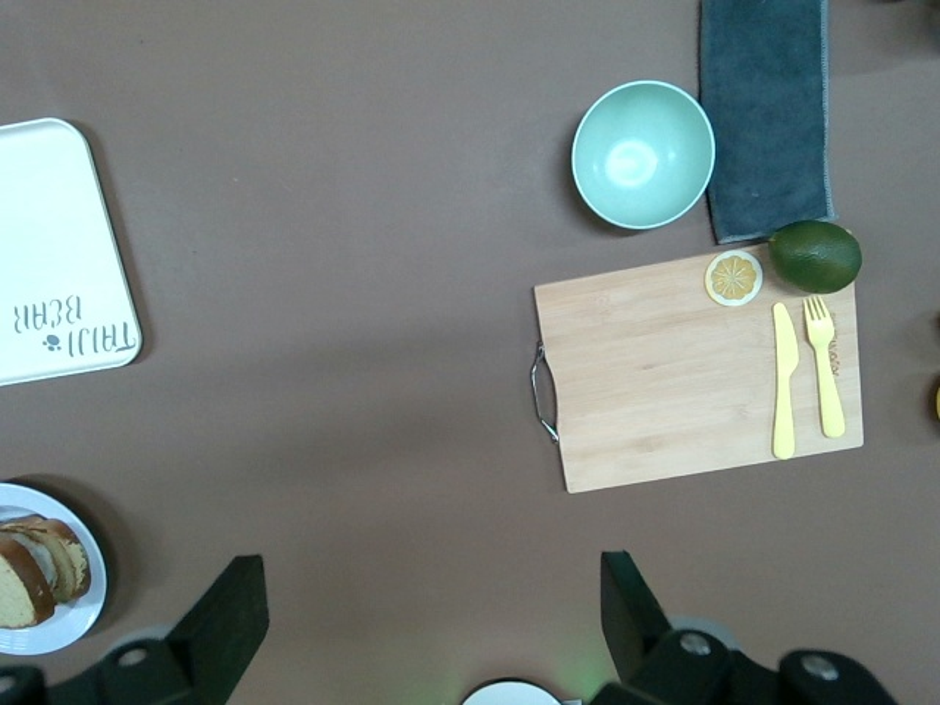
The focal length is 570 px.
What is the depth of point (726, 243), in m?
0.591
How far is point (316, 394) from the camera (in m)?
0.636
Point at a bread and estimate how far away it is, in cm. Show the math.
Location: (27, 602)
Edges: (27, 550), (27, 626)
Size in pixels = 626 − 550 = 76 px
True size ≈ 8.1 cm
Depth = focal length × true size ÷ size in pixels = 570 × 8.1 ÷ 76 = 60.8 cm
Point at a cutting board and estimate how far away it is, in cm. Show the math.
Location: (664, 373)
Edges: (555, 387), (857, 340)
Size in pixels = √((857 − 555)² + (387 − 340)²) = 306 px
True size ≈ 32.4 cm
Depth = focal length × true size ÷ size in pixels = 570 × 32.4 ÷ 306 = 60.4 cm
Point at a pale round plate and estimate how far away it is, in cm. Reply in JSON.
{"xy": [74, 617], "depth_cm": 66.9}
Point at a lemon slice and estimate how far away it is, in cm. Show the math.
Location: (732, 275)
Edges: (705, 278), (761, 278)
Size in pixels = 761 − 705 = 56 px
True size ≈ 5.8 cm
Depth = focal length × true size ÷ size in pixels = 570 × 5.8 ÷ 56 = 59.0 cm
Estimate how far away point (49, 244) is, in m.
0.610
